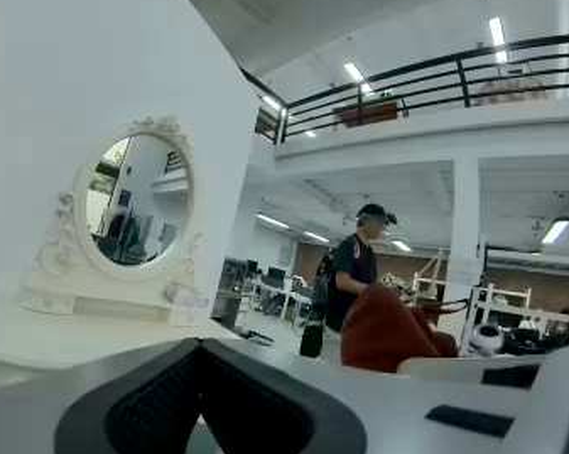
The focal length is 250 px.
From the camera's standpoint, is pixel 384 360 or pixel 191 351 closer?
pixel 191 351

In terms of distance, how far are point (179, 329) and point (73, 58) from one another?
110.2 centimetres

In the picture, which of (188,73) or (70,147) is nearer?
(70,147)

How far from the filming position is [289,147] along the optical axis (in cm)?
347.3

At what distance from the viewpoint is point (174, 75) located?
91.9 centimetres

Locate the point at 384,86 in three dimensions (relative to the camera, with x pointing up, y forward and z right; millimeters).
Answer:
(1743, 3127, 1364)

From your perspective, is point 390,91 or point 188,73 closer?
point 188,73

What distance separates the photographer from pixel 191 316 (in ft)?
3.023

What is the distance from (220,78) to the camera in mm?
1130

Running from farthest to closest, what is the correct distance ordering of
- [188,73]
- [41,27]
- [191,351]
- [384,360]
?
[188,73], [41,27], [384,360], [191,351]

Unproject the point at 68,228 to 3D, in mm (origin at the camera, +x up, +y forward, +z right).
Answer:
(-13, 632, -695)

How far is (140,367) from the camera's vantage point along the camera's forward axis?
2.79 inches

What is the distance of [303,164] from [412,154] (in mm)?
1328

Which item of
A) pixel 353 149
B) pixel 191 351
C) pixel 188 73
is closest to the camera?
pixel 191 351

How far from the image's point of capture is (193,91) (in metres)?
1.003

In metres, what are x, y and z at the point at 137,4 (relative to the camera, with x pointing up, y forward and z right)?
(0.983, 0.745, -0.553)

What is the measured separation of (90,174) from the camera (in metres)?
0.675

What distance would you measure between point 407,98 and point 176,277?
3.305 meters

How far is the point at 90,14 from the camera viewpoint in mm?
596

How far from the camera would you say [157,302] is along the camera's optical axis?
33.15 inches

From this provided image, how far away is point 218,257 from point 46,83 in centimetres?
101.6

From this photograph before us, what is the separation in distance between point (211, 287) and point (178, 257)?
0.820 feet

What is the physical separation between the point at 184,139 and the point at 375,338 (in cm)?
100.4
